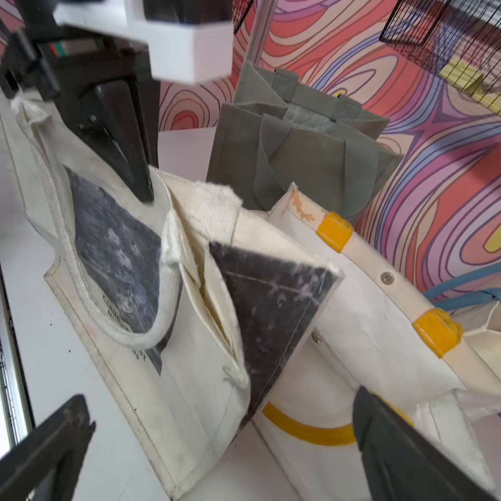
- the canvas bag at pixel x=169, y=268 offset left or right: Left 4.3 centimeters
